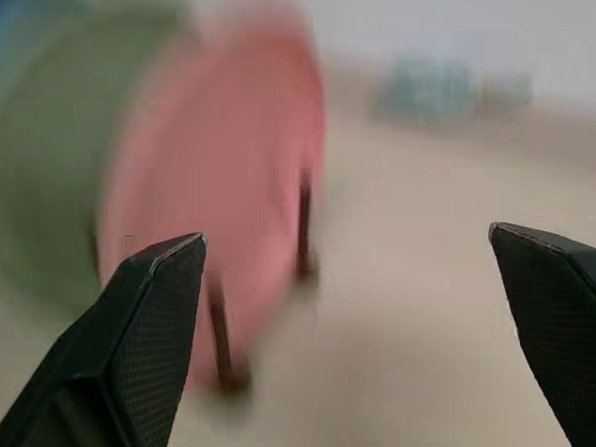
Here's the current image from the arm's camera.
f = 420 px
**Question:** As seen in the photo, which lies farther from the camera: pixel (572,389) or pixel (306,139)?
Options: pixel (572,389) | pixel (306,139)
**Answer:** pixel (306,139)

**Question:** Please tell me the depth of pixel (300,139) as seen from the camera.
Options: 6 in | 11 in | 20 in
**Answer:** 11 in

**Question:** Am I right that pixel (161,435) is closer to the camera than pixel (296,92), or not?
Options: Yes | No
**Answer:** Yes

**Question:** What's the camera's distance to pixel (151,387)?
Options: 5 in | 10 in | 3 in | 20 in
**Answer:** 3 in

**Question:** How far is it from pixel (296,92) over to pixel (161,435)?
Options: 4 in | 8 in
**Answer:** 8 in

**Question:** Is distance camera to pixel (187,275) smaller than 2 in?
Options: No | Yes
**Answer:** No

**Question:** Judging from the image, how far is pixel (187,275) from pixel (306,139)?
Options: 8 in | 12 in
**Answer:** 8 in

